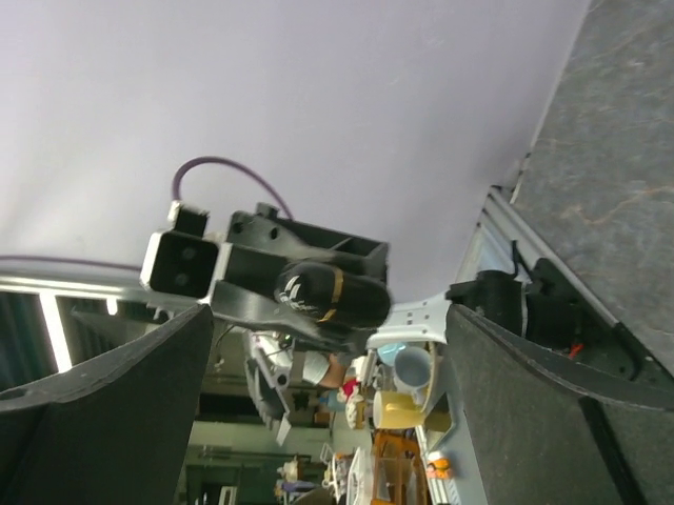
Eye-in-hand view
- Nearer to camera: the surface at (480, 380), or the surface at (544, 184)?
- the surface at (480, 380)
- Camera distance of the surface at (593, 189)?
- 47.6 centimetres
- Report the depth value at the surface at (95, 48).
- 58.2 centimetres
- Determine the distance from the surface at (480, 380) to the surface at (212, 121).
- 63.1 centimetres
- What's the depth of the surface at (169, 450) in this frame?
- 10.7 centimetres
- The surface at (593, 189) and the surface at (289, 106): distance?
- 43.7 centimetres
